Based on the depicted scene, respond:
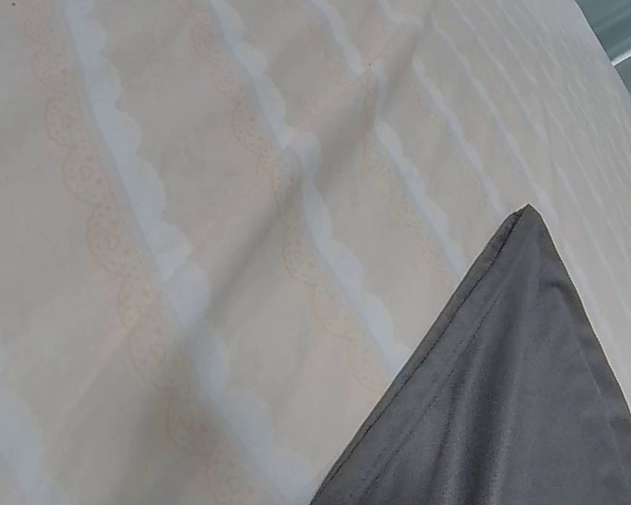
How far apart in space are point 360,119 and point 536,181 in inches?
7.70

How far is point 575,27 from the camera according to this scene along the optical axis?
29.45 inches

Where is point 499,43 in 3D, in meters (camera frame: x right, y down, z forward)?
(0.197, -0.256, 0.408)

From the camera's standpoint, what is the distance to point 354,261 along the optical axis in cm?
19.4

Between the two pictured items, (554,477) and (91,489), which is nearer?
(91,489)

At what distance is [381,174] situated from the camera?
0.23m

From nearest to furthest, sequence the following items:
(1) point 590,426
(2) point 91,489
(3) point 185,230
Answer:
(2) point 91,489 < (3) point 185,230 < (1) point 590,426

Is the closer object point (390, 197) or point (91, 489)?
point (91, 489)

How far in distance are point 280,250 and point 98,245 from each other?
7.3cm

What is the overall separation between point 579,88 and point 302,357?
2.155 ft

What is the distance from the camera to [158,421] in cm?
12.9

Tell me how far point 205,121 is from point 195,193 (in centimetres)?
3.9

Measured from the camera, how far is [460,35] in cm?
35.7

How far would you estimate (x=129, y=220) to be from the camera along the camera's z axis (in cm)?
15.5

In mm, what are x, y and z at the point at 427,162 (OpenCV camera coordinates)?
(71, -61, 251)

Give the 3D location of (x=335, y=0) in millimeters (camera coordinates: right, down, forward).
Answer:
(4, -186, 274)

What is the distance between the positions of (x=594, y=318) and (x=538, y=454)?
6.81 inches

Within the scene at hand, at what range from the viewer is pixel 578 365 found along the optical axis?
0.24m

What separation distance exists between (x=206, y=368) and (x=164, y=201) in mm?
69

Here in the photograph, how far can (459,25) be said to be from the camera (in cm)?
36.7

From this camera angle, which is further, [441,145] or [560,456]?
[441,145]

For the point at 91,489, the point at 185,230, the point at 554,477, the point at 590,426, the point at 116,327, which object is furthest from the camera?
the point at 590,426

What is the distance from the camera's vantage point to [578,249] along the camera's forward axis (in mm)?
320
